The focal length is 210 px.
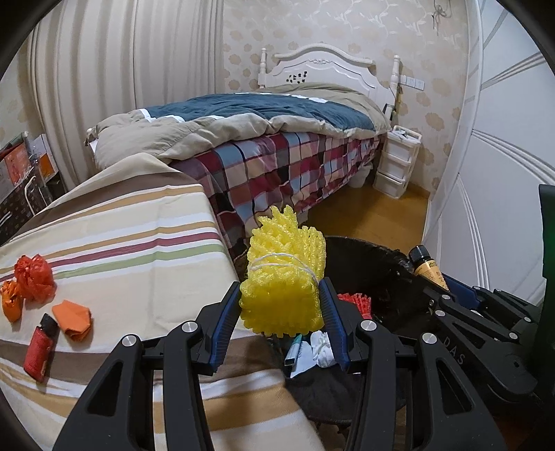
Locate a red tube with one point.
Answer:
(40, 347)

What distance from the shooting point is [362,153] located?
1.27 m

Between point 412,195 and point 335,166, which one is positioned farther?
point 412,195

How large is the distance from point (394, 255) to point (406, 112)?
1.86 m

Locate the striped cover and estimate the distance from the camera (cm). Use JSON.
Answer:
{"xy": [139, 243], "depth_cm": 19.9}

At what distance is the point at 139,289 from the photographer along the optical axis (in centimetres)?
15.6

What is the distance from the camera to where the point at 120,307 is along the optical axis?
13.9 cm

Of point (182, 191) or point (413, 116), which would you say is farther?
point (413, 116)

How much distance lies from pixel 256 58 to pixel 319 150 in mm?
2109

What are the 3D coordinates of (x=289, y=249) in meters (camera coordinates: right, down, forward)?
(0.006, 0.009, 0.117)

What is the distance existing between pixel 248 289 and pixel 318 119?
2.652ft

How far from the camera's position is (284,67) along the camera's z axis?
184.7 centimetres

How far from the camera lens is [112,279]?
0.522 ft

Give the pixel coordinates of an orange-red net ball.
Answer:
(33, 278)

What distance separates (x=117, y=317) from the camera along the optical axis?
131 mm

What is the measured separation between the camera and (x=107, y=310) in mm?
133

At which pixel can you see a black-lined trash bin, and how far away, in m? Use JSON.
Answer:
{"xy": [375, 253], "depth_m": 0.320}

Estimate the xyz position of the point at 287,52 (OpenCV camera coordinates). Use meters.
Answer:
(0.097, -2.004, 1.736)

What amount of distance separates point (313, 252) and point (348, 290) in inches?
10.17

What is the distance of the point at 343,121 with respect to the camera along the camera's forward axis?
92.3 centimetres

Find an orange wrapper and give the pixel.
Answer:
(73, 317)

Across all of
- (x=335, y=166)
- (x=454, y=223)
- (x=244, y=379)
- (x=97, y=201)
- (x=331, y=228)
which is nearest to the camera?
(x=244, y=379)
